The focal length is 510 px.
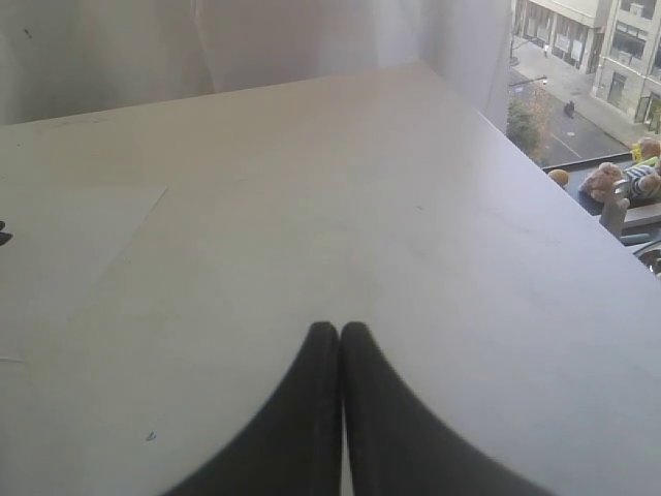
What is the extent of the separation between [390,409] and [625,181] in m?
1.56

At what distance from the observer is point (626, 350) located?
0.979 feet

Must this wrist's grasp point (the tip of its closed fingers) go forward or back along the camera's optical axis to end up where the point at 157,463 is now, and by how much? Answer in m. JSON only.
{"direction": "forward", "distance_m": 0.148}

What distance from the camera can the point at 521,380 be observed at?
11.35 inches

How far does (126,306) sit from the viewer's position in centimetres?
36.7

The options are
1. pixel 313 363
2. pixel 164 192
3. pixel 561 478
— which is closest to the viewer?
pixel 313 363

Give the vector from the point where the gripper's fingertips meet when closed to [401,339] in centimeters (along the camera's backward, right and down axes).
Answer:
(-19.9, 4.4, 3.7)

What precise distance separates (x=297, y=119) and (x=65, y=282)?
31.7 centimetres

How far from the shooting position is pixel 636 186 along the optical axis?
1352 mm

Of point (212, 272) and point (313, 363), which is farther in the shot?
point (212, 272)

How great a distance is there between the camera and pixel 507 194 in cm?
43.8

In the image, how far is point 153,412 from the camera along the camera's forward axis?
11.54 inches

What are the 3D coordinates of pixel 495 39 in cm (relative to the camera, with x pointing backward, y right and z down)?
(-80.0, 25.9, -29.1)

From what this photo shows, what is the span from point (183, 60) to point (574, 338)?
0.65 meters

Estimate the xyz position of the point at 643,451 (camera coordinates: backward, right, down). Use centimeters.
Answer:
(-25.0, 15.4, 11.0)

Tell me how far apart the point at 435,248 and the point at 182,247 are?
0.669ft

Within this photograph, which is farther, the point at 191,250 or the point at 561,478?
the point at 191,250

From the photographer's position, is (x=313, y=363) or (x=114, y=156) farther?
(x=114, y=156)

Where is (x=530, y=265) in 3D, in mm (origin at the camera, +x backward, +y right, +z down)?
(-365, 143, 28)

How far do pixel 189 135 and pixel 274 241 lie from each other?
9.69 inches

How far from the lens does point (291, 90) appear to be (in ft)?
2.23

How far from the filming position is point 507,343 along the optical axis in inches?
12.20

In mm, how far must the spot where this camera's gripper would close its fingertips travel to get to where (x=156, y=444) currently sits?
201

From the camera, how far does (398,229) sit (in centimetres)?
41.2

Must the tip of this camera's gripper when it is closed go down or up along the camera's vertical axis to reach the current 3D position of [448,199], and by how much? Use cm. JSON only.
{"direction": "up", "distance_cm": 5.7}

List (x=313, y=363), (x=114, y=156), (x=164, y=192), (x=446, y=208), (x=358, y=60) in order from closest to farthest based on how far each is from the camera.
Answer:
(x=313, y=363) < (x=446, y=208) < (x=164, y=192) < (x=114, y=156) < (x=358, y=60)

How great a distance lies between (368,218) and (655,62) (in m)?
2.09
